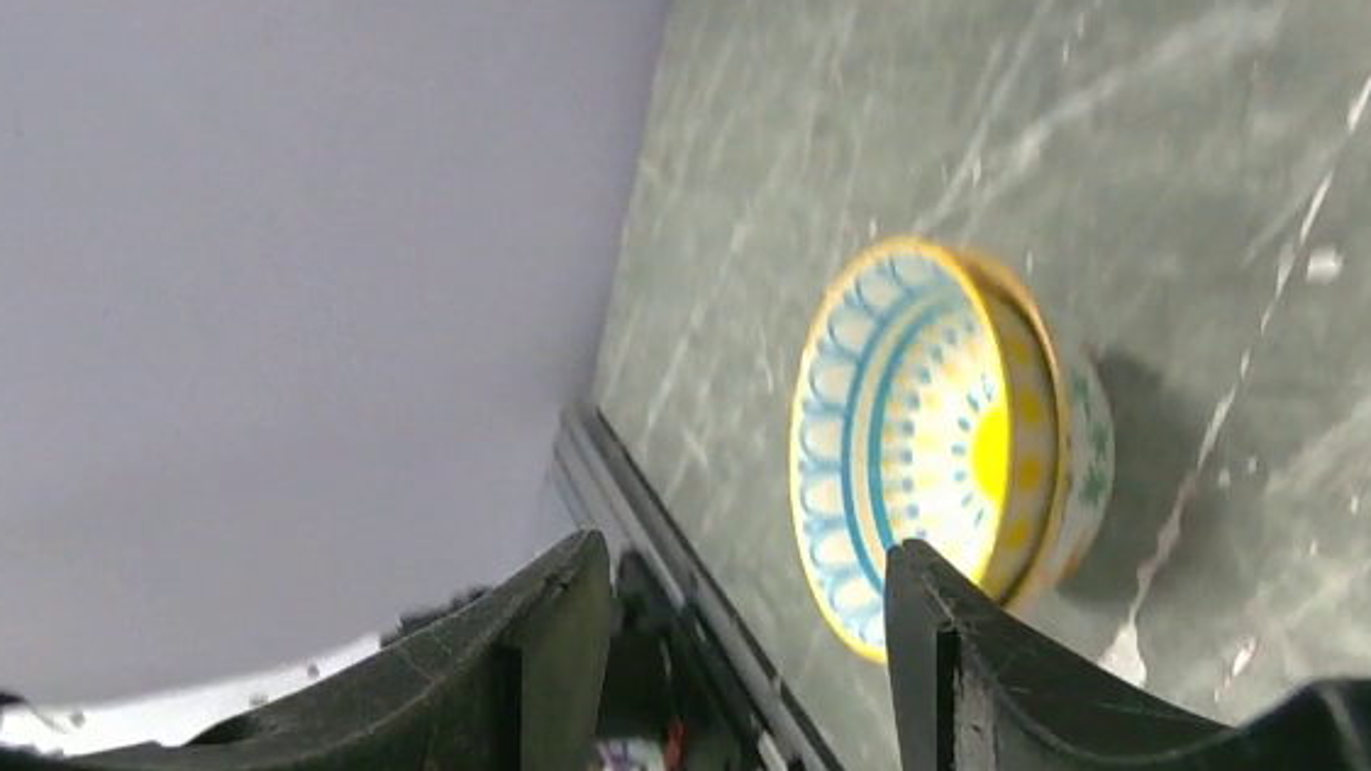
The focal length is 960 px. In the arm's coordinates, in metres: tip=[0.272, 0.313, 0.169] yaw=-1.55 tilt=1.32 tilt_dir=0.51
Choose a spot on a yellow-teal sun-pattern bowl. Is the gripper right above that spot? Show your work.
Yellow-teal sun-pattern bowl: at (925, 415)
Going straight down, the gripper lands at: (1366, 556)
Gap right in the image ≈ -0.131 m
Gap up in the image ≈ 0.050 m
Image right, in the arm's axes = (cos(yaw), sin(yaw)) = (cos(-1.55), sin(-1.55)) = (0.021, -1.000)
Image up, in the arm's axes = (-sin(yaw), cos(yaw)) = (1.000, 0.021)
Move = gap right · image right + gap up · image up = -0.131 · (0.021, -1.000) + 0.050 · (1.000, 0.021) = (0.047, 0.132) m
Goal = tip + move = (0.272, 0.313) + (0.047, 0.132) = (0.319, 0.445) m
Length of the move = √(0.047² + 0.132²) = 0.140 m
Lined up (within 0.02 m)? 0.140 ≥ 0.02, so no
